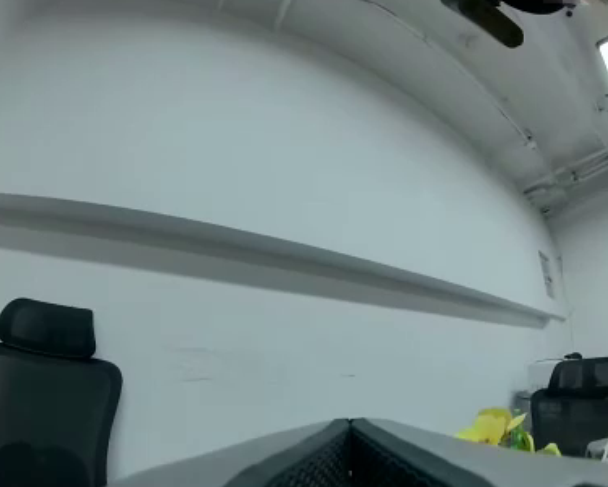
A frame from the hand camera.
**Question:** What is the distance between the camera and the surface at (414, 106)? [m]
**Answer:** 1.906 m

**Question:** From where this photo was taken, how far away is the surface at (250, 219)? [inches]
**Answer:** 37.2 in

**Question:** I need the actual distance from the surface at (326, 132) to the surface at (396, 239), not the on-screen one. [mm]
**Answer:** 678 mm

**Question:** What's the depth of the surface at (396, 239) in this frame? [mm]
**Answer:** 1193 mm

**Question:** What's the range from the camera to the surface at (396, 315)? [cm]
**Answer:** 120.2 cm

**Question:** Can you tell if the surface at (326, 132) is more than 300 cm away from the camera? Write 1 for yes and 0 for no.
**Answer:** 0

